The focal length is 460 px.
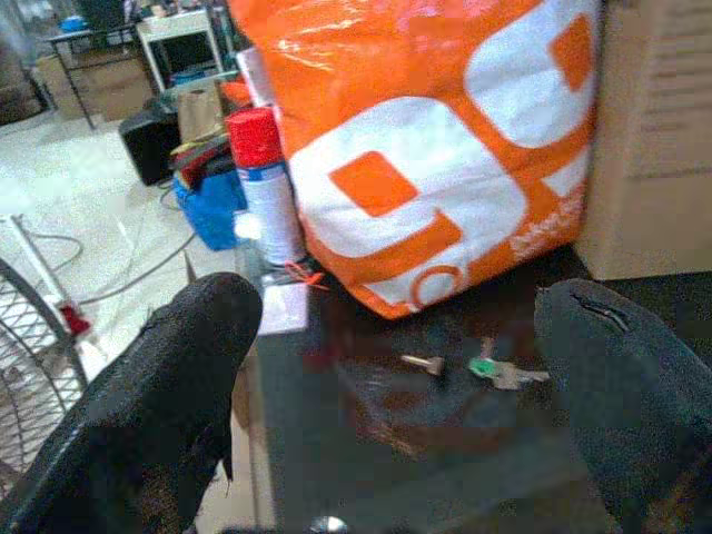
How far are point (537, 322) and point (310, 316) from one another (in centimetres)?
41.1

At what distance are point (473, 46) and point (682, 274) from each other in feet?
1.09

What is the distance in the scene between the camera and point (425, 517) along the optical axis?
12.41 inches

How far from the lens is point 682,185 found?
1.333ft

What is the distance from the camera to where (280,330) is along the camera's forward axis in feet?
1.60

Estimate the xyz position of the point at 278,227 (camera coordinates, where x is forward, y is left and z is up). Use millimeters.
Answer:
(544, 93, 50)

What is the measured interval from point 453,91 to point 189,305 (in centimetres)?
33.7

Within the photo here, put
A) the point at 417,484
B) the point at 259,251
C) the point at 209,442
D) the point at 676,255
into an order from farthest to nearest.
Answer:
the point at 259,251
the point at 676,255
the point at 417,484
the point at 209,442

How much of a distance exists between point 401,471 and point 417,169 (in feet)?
0.80

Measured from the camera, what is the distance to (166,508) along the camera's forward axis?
0.217 feet

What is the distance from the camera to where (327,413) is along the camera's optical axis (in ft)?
1.31

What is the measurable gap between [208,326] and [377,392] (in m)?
0.35

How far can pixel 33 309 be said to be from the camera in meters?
0.36

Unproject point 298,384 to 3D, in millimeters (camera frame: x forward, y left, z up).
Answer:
(429, 55, -108)

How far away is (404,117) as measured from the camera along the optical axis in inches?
14.55

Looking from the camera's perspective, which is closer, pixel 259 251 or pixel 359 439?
pixel 359 439

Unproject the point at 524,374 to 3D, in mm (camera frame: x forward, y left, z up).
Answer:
(392, -145, -91)

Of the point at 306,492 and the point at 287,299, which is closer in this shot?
the point at 306,492

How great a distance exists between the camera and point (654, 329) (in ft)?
0.24

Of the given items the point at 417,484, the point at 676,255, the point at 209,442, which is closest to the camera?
the point at 209,442

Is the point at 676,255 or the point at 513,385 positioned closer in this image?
the point at 513,385

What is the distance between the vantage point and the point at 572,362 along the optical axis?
0.276 ft

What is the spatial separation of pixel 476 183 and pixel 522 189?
2.04 inches
